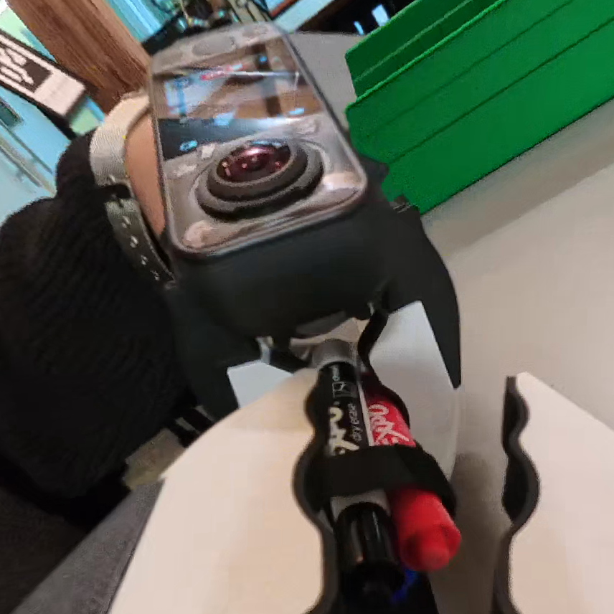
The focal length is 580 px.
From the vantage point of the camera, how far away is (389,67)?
0.61 m

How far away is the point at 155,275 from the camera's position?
0.906 feet

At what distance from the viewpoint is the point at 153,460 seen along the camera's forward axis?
0.44 meters

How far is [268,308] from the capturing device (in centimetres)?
12.0

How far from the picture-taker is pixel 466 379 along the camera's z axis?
29.8cm

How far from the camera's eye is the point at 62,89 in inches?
66.88

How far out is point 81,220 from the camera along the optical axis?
0.970 feet
